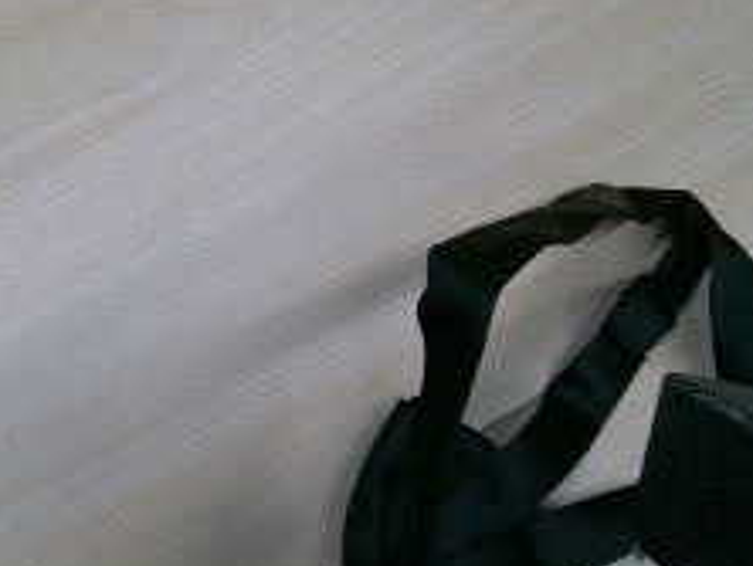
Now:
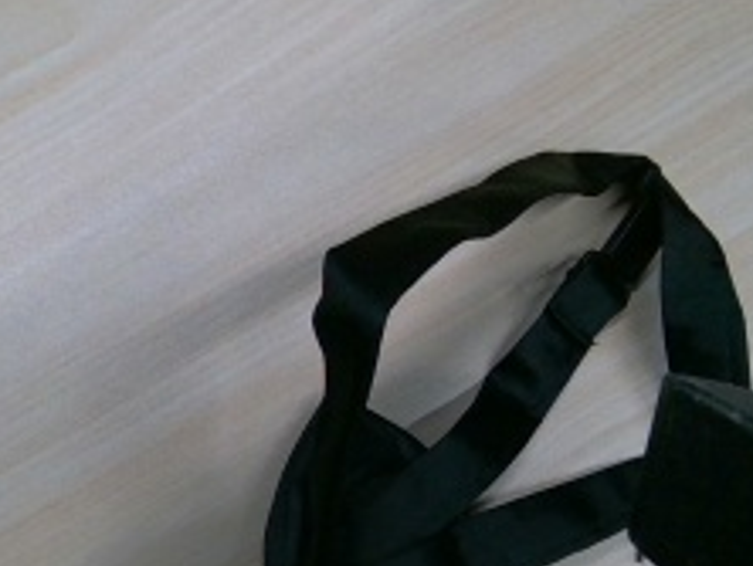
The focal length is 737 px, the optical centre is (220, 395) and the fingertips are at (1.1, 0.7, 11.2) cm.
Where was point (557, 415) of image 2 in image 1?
[615, 424]
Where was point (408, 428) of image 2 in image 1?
[480, 430]
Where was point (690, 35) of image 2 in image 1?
[720, 90]
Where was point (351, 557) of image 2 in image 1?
[431, 548]
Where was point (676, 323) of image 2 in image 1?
[725, 341]
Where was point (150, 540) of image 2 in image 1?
[232, 533]
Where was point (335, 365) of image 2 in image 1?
[435, 356]
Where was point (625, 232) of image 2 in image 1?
[673, 258]
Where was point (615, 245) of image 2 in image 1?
[664, 270]
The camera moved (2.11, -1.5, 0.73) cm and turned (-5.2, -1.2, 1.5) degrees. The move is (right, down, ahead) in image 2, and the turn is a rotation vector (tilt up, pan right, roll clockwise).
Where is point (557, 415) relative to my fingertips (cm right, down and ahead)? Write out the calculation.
Same point in image 1: (615, 424)
Lens distortion: small
With the camera's turn undone = (615, 424) rotated by (5.2, 1.2, -1.5) degrees = (635, 346)
Parallax in x = 635 − 557 = 78 px
Pixels from centre = 635 − 220 = 415 px
Depth = (focal length × move right − pixels from centre × move ahead) / parallax = (737 × 2.11 − 415 × 0.73) / 78 = (1555.07 − 302.95) / 78 = 1252.12 / 78 = 16.1 cm
Right of the camera = (x − centre x) × depth / focal length = (557 − 220) × 16.1 / 737 = 7.4 cm
Down from the camera = (y − centre y) × depth / focal length = (415 − 395) × 16.1 / 737 = 0.4 cm
From the fingertips = (right, down, depth) − fingertips = (7.4, 0.4, 16.1) − (1.1, 0.7, 11.2) = (6.3, -0.3, 4.9) cm
If I closed now, would that point be between the fingertips? no
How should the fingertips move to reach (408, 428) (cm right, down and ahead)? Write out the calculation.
Same point in image 1: (480, 430)
Lens distortion: small
With the camera's turn undone = (480, 430) rotated by (5.2, 1.2, -1.5) degrees = (498, 356)
Parallax in x = 498 − 408 = 90 px
Pixels from centre = 498 − 220 = 278 px
Depth = (focal length × move right − pixels from centre × move ahead) / parallax = (737 × 2.11 − 278 × 0.73) / 90 = (1555.07 − 202.94) / 90 = 1352.13 / 90 = 15.0 cm
Right of the camera = (x − centre x) × depth / focal length = (408 − 220) × 15.0 / 737 = 3.8 cm
Down from the camera = (y − centre y) × depth / focal length = (428 − 395) × 15.0 / 737 = 0.7 cm
From the fingertips = (right, down, depth) − fingertips = (3.8, 0.7, 15.0) − (1.1, 0.7, 11.2) = (2.7, 0.0, 3.8) cm
If I closed now, would that point be between the fingertips? no
